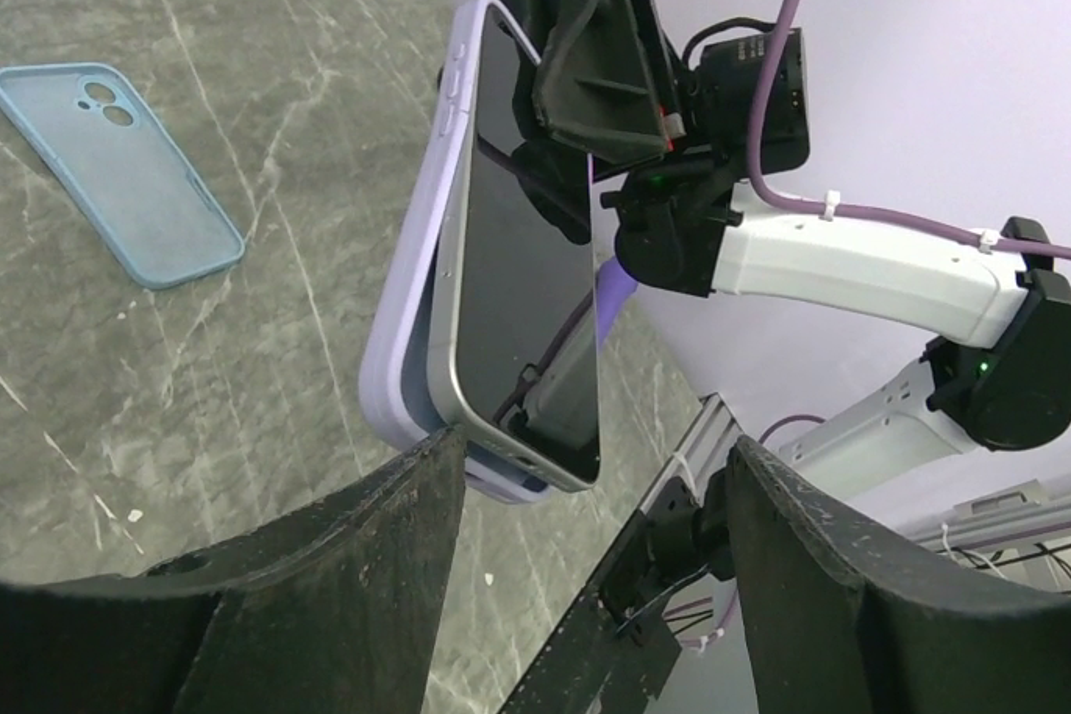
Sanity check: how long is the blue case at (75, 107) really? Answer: 0.157 meters
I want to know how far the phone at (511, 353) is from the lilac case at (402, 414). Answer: 0.034 meters
